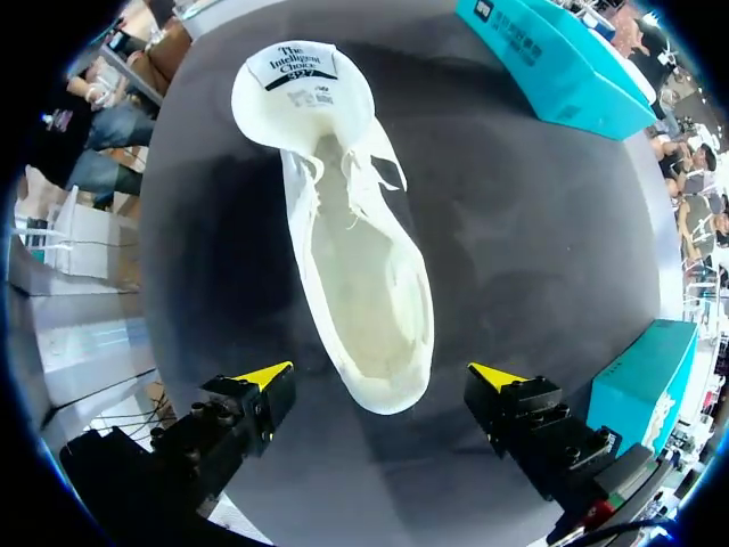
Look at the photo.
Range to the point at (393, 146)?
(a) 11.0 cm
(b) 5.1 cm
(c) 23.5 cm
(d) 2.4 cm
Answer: c
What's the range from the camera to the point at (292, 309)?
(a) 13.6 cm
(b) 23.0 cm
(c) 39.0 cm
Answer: b
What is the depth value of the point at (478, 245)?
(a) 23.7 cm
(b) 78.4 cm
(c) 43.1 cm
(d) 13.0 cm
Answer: a
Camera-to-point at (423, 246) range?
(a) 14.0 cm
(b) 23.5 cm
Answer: b
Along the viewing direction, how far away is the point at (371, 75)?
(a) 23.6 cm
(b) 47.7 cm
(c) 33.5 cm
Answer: a
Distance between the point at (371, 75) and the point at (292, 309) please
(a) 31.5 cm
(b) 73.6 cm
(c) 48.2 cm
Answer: a
